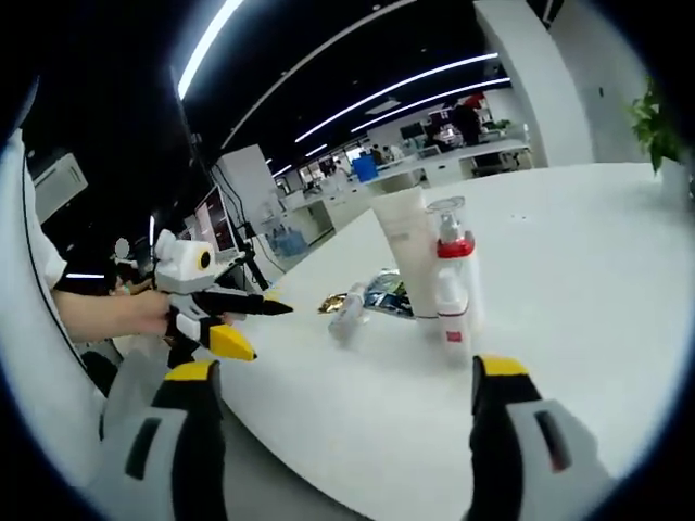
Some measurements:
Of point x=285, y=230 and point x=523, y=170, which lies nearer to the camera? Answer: point x=523, y=170
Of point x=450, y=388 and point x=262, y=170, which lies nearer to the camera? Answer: point x=450, y=388
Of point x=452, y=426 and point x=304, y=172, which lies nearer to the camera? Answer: point x=452, y=426
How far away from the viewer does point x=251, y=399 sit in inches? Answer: 11.0
